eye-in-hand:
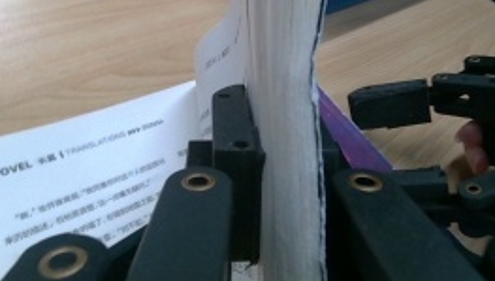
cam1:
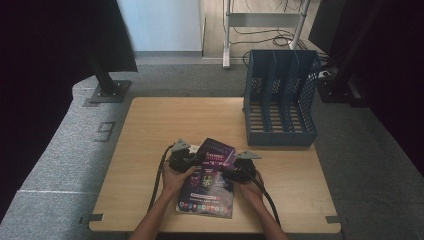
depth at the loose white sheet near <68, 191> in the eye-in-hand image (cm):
15.9
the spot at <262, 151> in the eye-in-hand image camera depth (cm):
8.4
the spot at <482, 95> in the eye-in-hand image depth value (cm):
19.6
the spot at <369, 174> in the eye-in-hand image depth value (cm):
7.9
